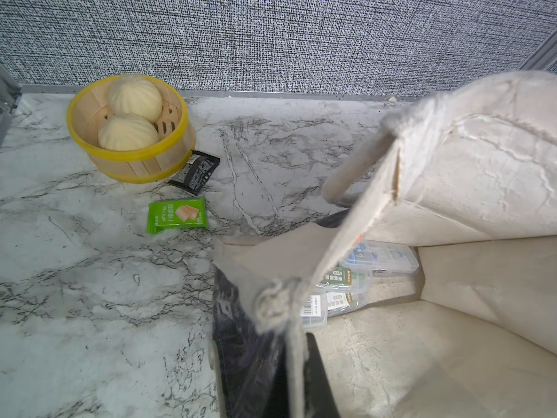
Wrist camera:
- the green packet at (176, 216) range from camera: 357 mm
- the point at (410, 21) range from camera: 479 mm
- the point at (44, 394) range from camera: 267 mm
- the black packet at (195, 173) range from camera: 385 mm
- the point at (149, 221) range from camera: 351 mm
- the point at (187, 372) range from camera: 286 mm
